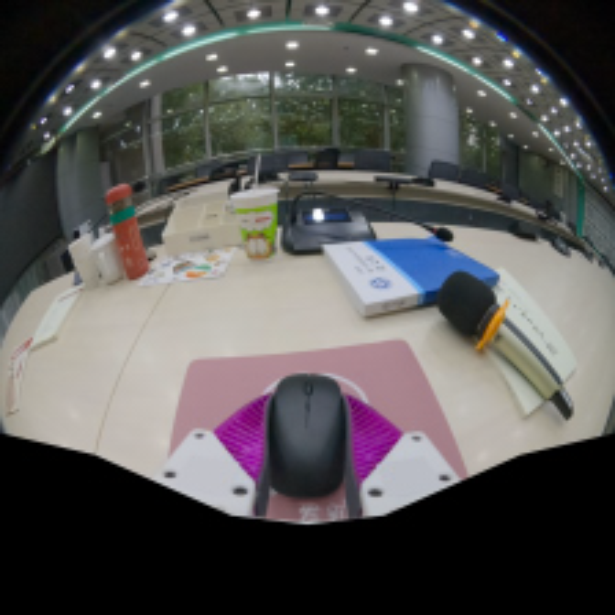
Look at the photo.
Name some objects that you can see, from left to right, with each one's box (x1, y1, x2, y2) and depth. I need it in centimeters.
1. red bottle: [104, 184, 148, 280]; 36.7 cm
2. colorful sticker sheet: [137, 247, 236, 286]; 46.7 cm
3. beige box: [162, 195, 242, 255]; 53.8 cm
4. pink mouse pad: [170, 340, 467, 522]; 23.3 cm
5. green paper cup: [231, 187, 280, 261]; 39.1 cm
6. blue and white book: [324, 239, 500, 316]; 35.1 cm

